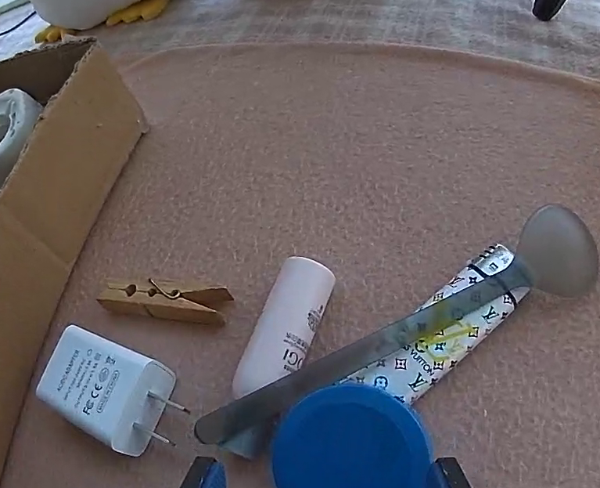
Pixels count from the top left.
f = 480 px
- camera range to the patterned tube @ (447, 333): 6 in
- the blue round lid @ (350, 462) vs the white charger @ (107, 388) farther: the white charger
- estimated depth of the pink tube @ (283, 325): 6 in
